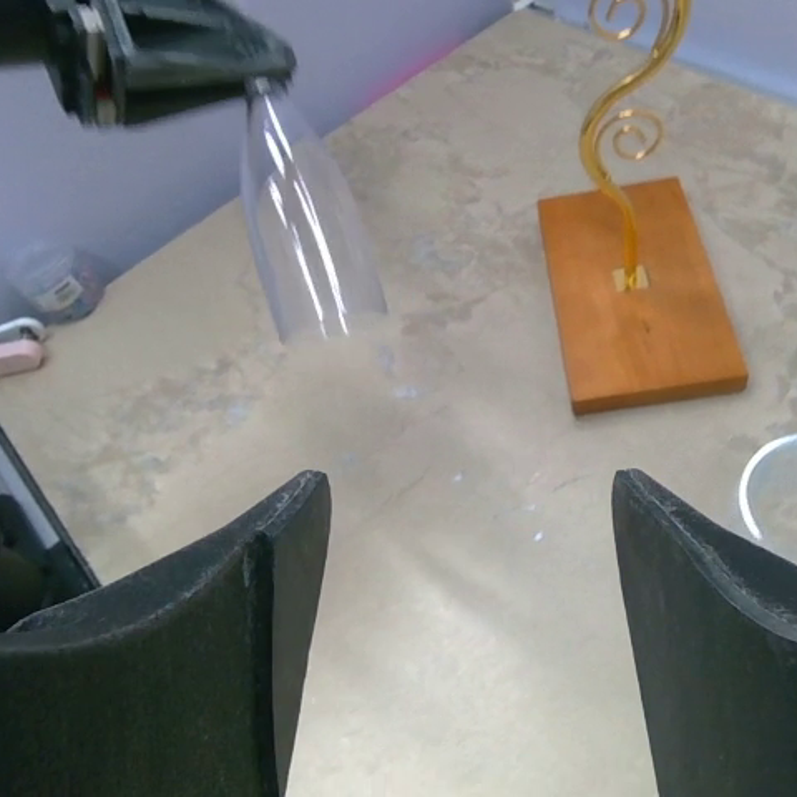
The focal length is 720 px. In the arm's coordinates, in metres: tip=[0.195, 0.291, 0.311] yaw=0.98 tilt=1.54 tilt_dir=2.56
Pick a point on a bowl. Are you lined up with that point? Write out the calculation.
Bowl: at (309, 233)
Spot straight below the gripper: (568, 770)
Error right in the picture ≈ -0.088 m
Error up in the picture ≈ 0.182 m
Picture right, in the arm's axes = (cos(yaw), sin(yaw)) = (cos(0.98), sin(0.98)) = (0.557, 0.830)
Picture up, in the arm's axes = (-sin(yaw), cos(yaw)) = (-0.830, 0.557)
Move = error right × picture right + error up × picture up = -0.088 × (0.557, 0.830) + 0.182 × (-0.830, 0.557) = (-0.200, 0.028) m
Goal = tip + move = (0.195, 0.291) + (-0.200, 0.028) = (-0.005, 0.319) m
Length of the move = √((-0.200)² + 0.028²) = 0.202 m
Lined up (within 0.02 m)? 0.202 ≥ 0.02, so no
